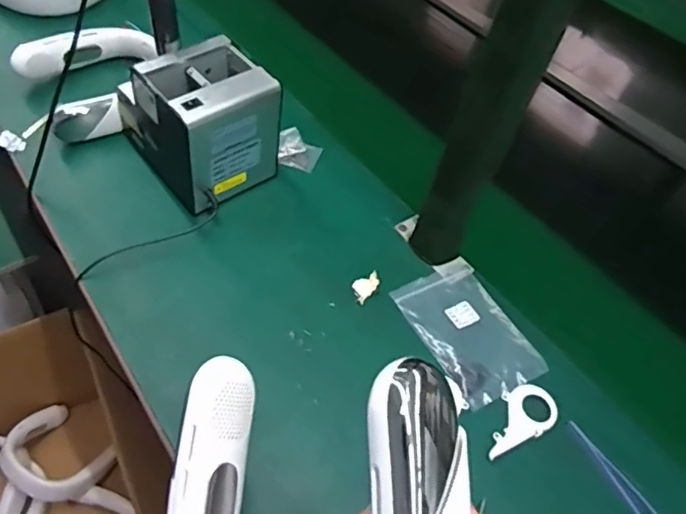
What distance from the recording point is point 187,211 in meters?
0.684

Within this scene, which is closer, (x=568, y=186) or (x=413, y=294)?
(x=413, y=294)

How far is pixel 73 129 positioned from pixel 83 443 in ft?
2.605

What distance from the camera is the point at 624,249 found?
1.291 m

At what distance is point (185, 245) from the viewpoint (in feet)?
2.113

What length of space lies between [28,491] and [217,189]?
0.812m

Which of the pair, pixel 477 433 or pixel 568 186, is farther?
pixel 568 186

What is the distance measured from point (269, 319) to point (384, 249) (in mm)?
166

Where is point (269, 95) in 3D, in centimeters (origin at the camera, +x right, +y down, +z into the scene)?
(-8.3, -18.0, 61.6)

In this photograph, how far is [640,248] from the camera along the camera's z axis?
127.4 centimetres

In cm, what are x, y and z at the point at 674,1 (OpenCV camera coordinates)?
(67.9, -53.3, 122.4)

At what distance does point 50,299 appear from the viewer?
135.9 centimetres

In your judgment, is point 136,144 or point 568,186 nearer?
point 136,144

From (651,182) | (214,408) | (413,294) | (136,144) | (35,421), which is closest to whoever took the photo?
(214,408)

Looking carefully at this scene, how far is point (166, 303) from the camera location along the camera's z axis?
0.602 m

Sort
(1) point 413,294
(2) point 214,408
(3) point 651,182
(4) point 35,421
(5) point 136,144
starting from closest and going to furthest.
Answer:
(2) point 214,408 < (1) point 413,294 < (5) point 136,144 < (4) point 35,421 < (3) point 651,182

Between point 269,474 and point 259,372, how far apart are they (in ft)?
0.320

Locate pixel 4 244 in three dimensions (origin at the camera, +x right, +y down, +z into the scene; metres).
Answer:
(-0.591, -0.021, 0.932)

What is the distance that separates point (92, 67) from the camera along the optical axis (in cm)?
83.4

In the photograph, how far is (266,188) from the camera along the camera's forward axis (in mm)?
717

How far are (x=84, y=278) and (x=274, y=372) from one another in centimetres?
23.1

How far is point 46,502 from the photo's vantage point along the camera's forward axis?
1085mm

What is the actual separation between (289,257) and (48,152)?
1.105 feet
